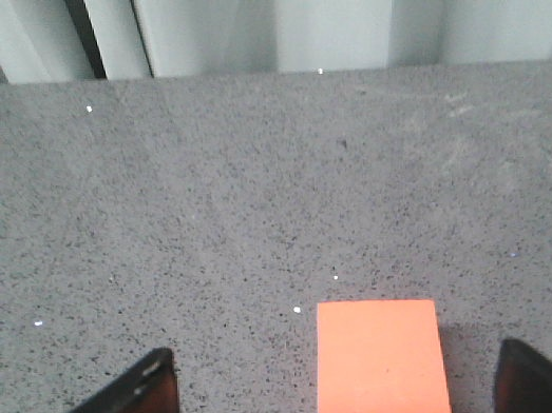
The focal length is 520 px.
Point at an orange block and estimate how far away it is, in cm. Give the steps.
Position in the image: (383, 402)
Edges: (318, 381), (445, 381)
Size in the image = 445 - 318 = 127 px
Real size: about 6.0 cm
Depth = focal length * real size / size in the image = 520 * 6.0 / 127 = 24.6 cm
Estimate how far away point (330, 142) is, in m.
0.464
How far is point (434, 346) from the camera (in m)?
0.253
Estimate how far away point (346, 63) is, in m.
0.529
